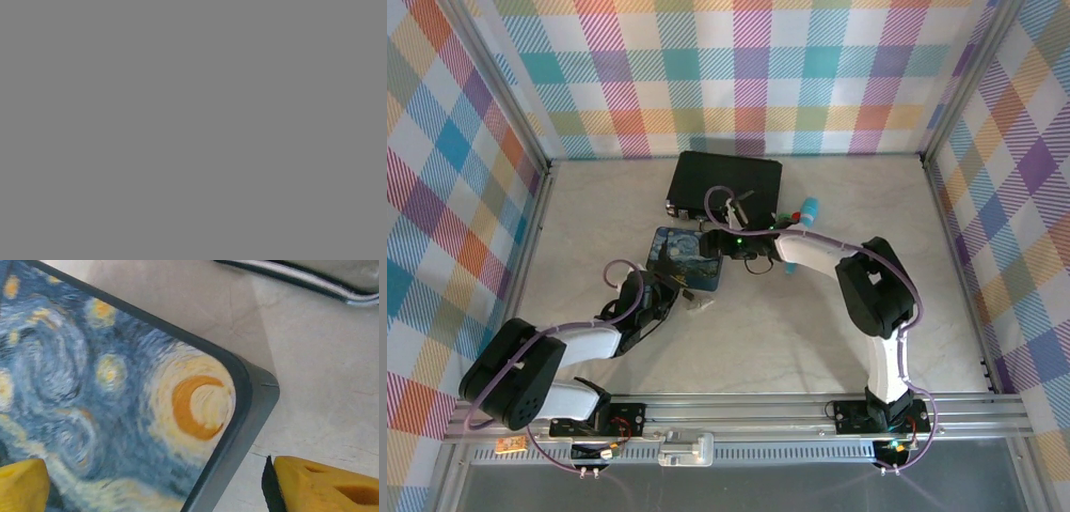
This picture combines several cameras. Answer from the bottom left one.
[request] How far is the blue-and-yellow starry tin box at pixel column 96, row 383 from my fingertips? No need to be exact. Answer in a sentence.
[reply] Measured at the fingertips, my distance to the blue-and-yellow starry tin box at pixel column 96, row 383 is 4 centimetres.
